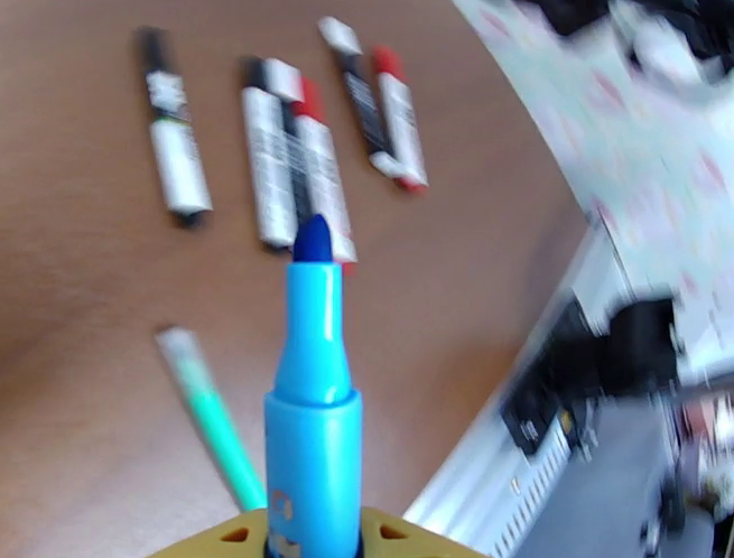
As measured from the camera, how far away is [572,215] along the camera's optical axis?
0.567 metres

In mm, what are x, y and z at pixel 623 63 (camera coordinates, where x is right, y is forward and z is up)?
(360, 516, 294)

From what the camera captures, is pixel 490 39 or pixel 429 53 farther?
pixel 490 39

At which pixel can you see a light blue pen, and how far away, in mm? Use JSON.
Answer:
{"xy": [312, 382], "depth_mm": 65}

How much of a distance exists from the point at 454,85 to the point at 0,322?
46.2cm

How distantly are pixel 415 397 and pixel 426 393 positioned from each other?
1.1cm

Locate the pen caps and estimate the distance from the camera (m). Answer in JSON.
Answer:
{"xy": [387, 63], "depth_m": 0.389}

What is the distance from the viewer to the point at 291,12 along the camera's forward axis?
0.353 m

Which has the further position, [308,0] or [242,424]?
[308,0]

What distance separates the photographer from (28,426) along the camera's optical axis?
0.571 feet

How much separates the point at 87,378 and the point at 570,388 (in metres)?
0.392

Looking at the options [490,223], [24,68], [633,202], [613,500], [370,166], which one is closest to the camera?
[24,68]

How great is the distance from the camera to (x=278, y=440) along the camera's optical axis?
6.5 centimetres

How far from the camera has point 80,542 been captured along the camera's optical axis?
0.172 m

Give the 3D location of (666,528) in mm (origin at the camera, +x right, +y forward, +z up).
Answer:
(568, 624, -444)

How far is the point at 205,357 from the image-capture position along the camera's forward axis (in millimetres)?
243

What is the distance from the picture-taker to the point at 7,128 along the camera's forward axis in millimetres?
195

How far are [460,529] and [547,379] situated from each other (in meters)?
0.166

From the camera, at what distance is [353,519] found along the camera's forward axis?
6.8cm
